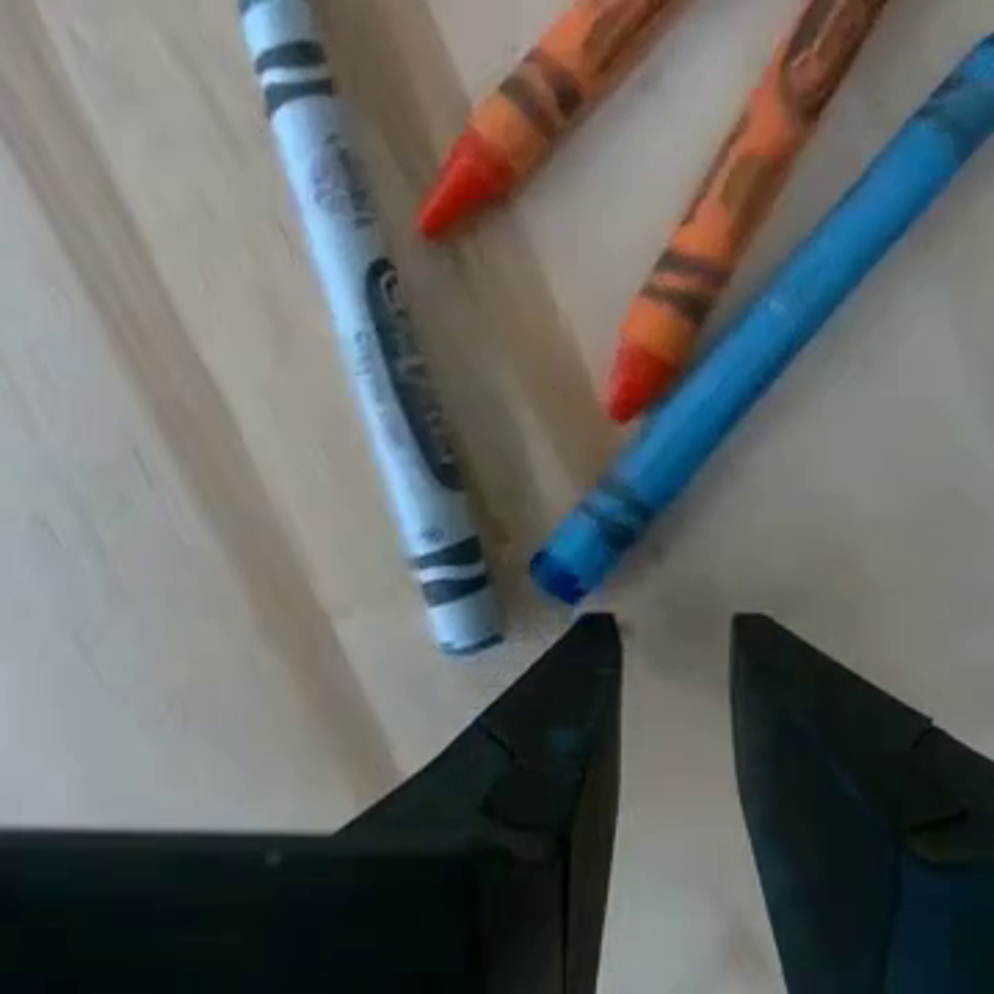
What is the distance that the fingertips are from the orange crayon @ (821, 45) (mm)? about 73 mm
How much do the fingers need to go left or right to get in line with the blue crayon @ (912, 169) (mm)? right: 26 mm
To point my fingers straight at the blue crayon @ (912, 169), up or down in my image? up
